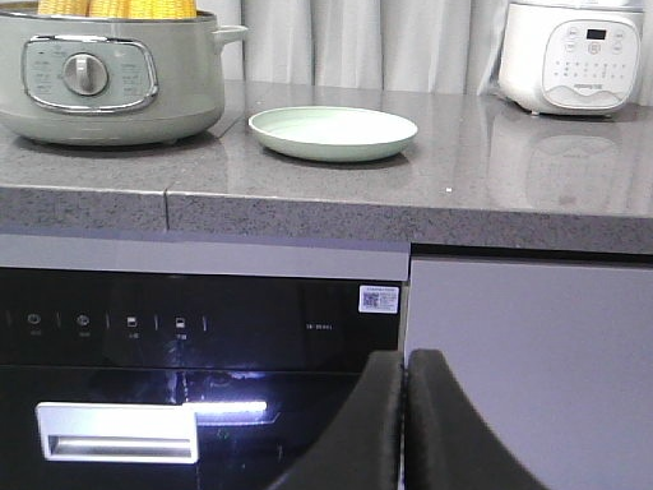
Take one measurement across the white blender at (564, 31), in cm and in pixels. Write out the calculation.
Real size ≈ 20.7 cm
Edge pixels: (506, 28), (639, 35)
Apparent size = sqrt((639 - 506)^2 + (35 - 28)^2) = 133 px
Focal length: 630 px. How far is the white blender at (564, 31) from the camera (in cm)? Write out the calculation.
Distance from the camera = focal length * real size / apparent size = 630 * 20.7 / 133 = 98.1 cm
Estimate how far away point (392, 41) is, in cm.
116.7
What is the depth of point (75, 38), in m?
0.612
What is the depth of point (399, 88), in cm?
119.3
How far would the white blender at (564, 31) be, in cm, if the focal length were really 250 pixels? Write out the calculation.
Distance from the camera = focal length * real size / apparent size = 250 * 20.7 / 133 = 38.9 cm
